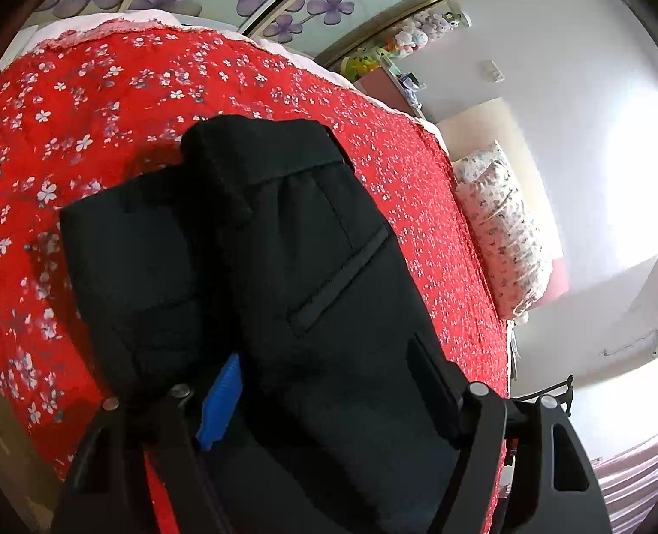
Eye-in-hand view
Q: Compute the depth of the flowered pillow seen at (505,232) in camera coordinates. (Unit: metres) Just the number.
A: 0.96
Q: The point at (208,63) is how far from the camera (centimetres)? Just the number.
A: 14
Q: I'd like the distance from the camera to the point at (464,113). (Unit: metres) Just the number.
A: 1.34
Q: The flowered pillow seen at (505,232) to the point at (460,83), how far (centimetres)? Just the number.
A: 119
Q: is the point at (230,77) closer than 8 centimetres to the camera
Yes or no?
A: No.
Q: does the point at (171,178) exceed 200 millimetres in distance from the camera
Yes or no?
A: No.
